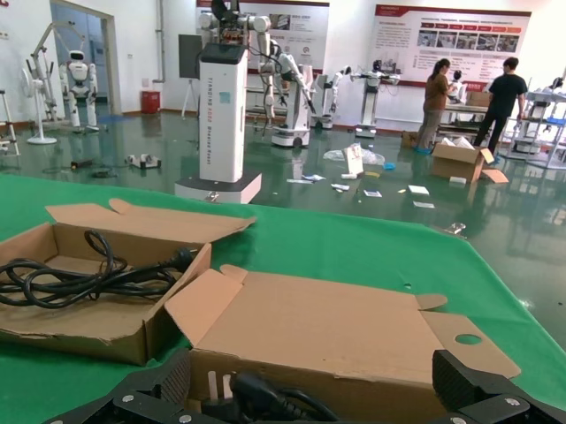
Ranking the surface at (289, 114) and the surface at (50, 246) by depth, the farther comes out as the surface at (289, 114).
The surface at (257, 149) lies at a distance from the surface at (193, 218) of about 470.5 cm.
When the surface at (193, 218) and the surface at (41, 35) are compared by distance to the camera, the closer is the surface at (193, 218).
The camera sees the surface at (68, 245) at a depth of 51.0 cm.
